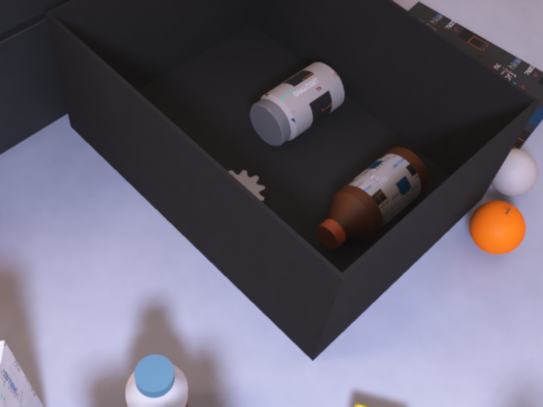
Input: Checking: how far is the point at (x=219, y=193) from my camera right now?
Output: 0.604 meters.
Input: Is the separation between the bottle at (x=157, y=384) and the camera under 1 meter? Yes or no?
Output: Yes.
Input: Camera distance of the ball at (x=516, y=174)?
Output: 0.763 meters.
Input: Which is farther away in this picture, the point at (x=165, y=170) or the point at (x=198, y=52)?
Output: The point at (x=198, y=52).
Input: What's the depth to the point at (x=489, y=183)?
Output: 0.763 meters.
Input: Estimate, in the real 3D scene, the distance from the bottle at (x=157, y=384) to the ball at (x=516, y=174).
Output: 0.478 meters.
